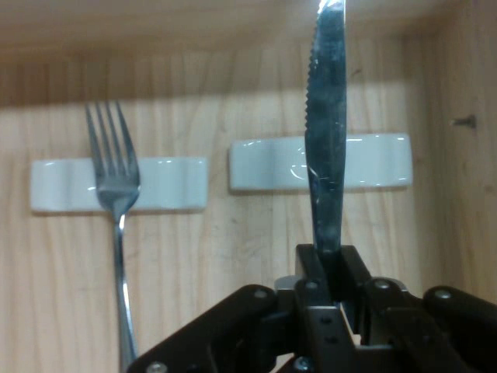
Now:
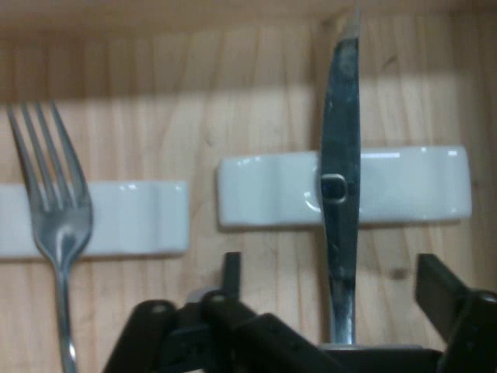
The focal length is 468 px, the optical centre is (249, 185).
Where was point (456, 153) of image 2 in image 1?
[403, 139]
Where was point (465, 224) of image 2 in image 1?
[410, 188]
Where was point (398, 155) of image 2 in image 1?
[361, 140]
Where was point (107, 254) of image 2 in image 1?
[149, 209]
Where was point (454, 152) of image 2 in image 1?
[402, 138]
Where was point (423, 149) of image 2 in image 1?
[377, 136]
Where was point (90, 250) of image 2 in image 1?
[137, 206]
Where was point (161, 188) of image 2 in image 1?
[188, 162]
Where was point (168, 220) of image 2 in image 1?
[193, 185]
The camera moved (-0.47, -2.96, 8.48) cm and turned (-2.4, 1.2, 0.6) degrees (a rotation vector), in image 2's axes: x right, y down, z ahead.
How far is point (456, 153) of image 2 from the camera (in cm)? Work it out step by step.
Same point in image 1: (403, 139)
Lens distortion: small
With the camera's turn undone = (403, 139) rotated by (2.4, -1.2, -0.6) degrees = (392, 118)
Parallax in x = 392 - 456 = -64 px
Pixels from centre = 392 - 249 = 143 px
Depth = (focal length × move right - pixels from centre × move ahead) / parallax = (468 × (-0.47) - 143 × 8.48) / (-64) = (-219.96 - 1212.64) / (-64) = -1432.6 / (-64) = 22.4 cm
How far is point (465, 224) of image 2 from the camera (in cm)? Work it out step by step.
Same point in image 1: (410, 188)
Lens distortion: small
With the camera's turn undone = (410, 188) rotated by (2.4, -1.2, -0.6) degrees = (399, 167)
Parallax in x = 399 - 465 = -66 px
Pixels from centre = 399 - 249 = 150 px
Depth = (focal length × move right - pixels from centre × move ahead) / parallax = (468 × (-0.47) - 150 × 8.48) / (-66) = (-219.96 - 1272) / (-66) = -1491.96 / (-66) = 22.6 cm
